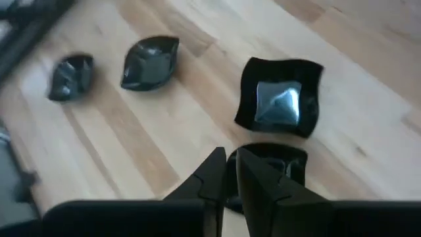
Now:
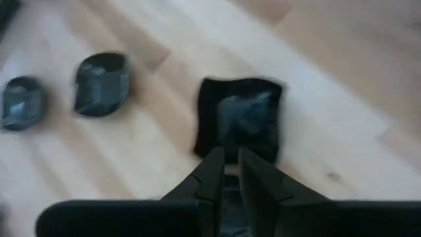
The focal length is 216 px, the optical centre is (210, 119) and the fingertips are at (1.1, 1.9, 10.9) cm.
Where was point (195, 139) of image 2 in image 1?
[236, 113]
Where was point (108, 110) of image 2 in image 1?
[153, 86]
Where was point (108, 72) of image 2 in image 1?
[159, 53]
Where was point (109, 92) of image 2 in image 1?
[156, 71]
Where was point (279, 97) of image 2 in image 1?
[318, 76]
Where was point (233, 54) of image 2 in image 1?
[274, 44]
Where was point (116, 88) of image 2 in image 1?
[164, 67]
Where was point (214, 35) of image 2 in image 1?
[256, 28]
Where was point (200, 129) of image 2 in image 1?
[241, 104]
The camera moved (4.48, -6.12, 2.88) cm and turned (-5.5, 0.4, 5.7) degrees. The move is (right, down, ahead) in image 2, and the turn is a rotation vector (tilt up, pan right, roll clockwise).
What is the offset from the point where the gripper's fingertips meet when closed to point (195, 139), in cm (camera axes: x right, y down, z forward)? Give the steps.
In image 1: (236, 113)
Lens distortion: small
Without the rotation = (236, 113) rotated by (5.5, -0.4, -5.7) degrees = (233, 90)
Disparity in y = 90 - 139 = -49 px
Pixels from centre = 90 - 119 = -29 px
Depth = (focal length * move down - pixels from centre * move ahead) / disparity = (216 * (-6.12) - (-29) * 2.88) / (-49) = (-1321.92 - (-83.52)) / (-49) = -1238.4 / (-49) = 25.3 cm
Right of the camera = (x - centre x) * depth / focal length = (195 - 210) * 25.3 / 216 = -1.8 cm
Down from the camera = (y - centre y) * depth / focal length = (139 - 119) * 25.3 / 216 = 2.3 cm
Offset = (right, down, depth) - fingertips = (-1.8, 2.3, 25.3) - (1.1, 1.9, 10.9) = (-2.9, 0.4, 14.4) cm
Between the fingers? no
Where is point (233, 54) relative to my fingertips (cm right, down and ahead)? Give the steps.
In image 1: (274, 44)
Lens distortion: small
Without the rotation = (274, 44) rotated by (5.5, -0.4, -5.7) degrees = (266, 14)
Disparity in y = 14 - 54 = -40 px
Pixels from centre = 14 - 119 = -105 px
Depth = (focal length * move down - pixels from centre * move ahead) / disparity = (216 * (-6.12) - (-105) * 2.88) / (-40) = (-1321.92 - (-302.4)) / (-40) = -1019.52 / (-40) = 25.5 cm
Right of the camera = (x - centre x) * depth / focal length = (233 - 210) * 25.5 / 216 = 2.7 cm
Down from the camera = (y - centre y) * depth / focal length = (54 - 119) * 25.5 / 216 = -7.7 cm
Offset = (right, down, depth) - fingertips = (2.7, -7.7, 25.5) - (1.1, 1.9, 10.9) = (1.6, -9.6, 14.6) cm
Between the fingers? no
